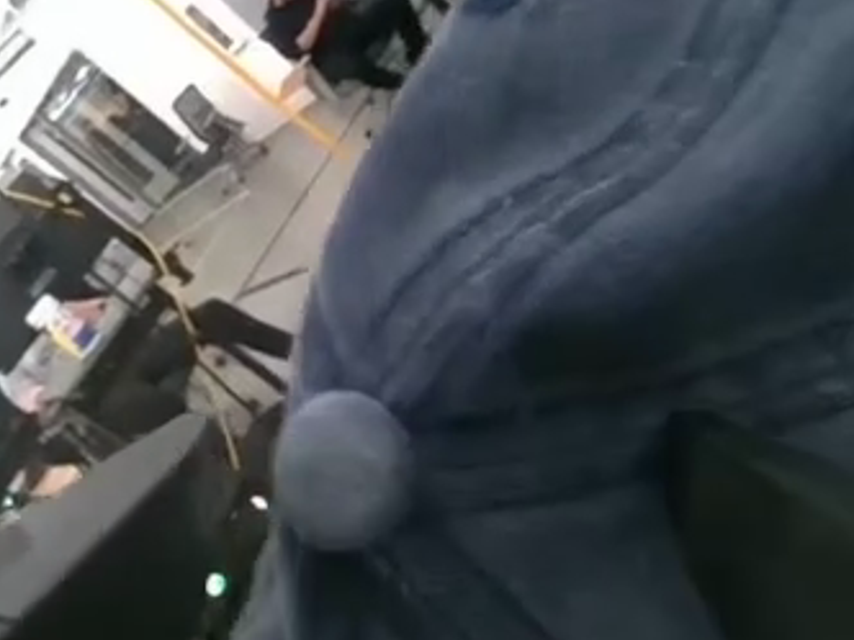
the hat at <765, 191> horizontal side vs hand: Right.
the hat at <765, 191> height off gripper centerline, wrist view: Up: 34 mm.
